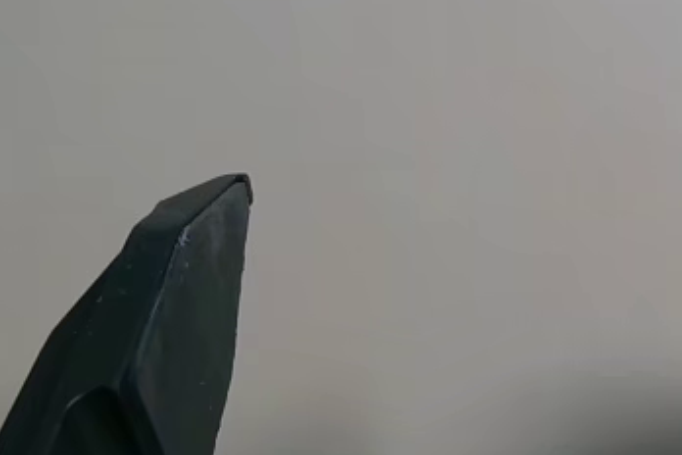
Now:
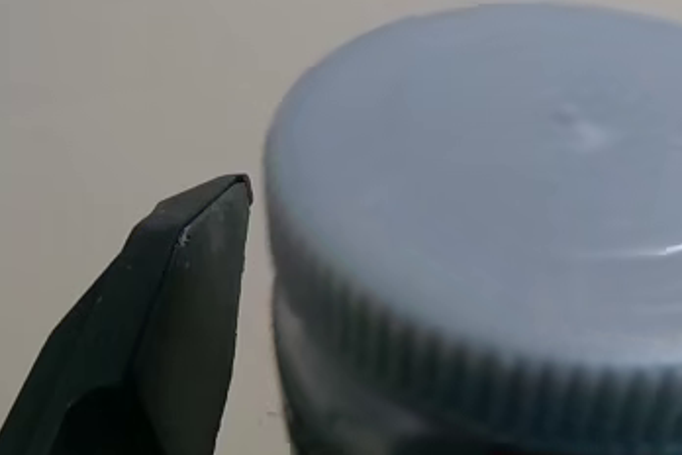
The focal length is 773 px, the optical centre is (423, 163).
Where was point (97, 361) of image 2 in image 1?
on the gripper
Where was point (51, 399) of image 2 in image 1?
on the gripper
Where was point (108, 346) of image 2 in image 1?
on the gripper
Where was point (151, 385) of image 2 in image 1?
on the gripper
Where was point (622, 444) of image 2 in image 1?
on the gripper
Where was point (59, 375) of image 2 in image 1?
on the gripper
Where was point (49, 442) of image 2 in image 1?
on the gripper
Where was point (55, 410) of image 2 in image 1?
on the gripper
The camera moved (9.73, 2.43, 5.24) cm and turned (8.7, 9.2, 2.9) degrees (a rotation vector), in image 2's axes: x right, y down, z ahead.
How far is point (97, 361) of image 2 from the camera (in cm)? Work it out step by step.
In image 1: it moves with the camera, so can't triangulate
Estimated depth ≈ 7.8 cm
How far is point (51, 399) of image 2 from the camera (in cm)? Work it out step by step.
In image 1: it moves with the camera, so can't triangulate
Estimated depth ≈ 7.4 cm
